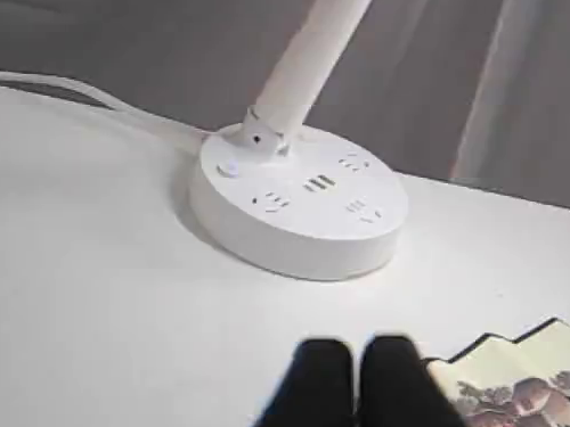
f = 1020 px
Operator: is the point at (x=453, y=17) nearer to camera compared to the point at (x=178, y=376)
Robot: no
Operator: Range to the point at (x=107, y=157)? Give it in mm. No need to be exact.
Robot: roughly 703 mm
Operator: Find the distance between the point at (x=154, y=264) and the camera. Give it in mm. No need to be exact.
Robot: roughly 616 mm
Operator: Which is closer: the point at (x=219, y=96), the point at (x=404, y=231)?
Robot: the point at (x=404, y=231)
Operator: So how far away from us is the point at (x=548, y=402) in this picture? Give it in mm. No need to be exact.
Robot: roughly 587 mm
Operator: Kindly provide the distance between the point at (x=107, y=157) and the point at (x=404, y=231). Give it in mm. No need to be exact.
Robot: roughly 210 mm
Operator: Estimate the true distance between the point at (x=154, y=264) and the point at (x=219, y=96). Give it in mm. No need to be exact.
Robot: roughly 911 mm
Operator: dist the point at (x=453, y=17) to the point at (x=548, y=402)? Give it in mm. No need to be exact.
Robot: roughly 968 mm
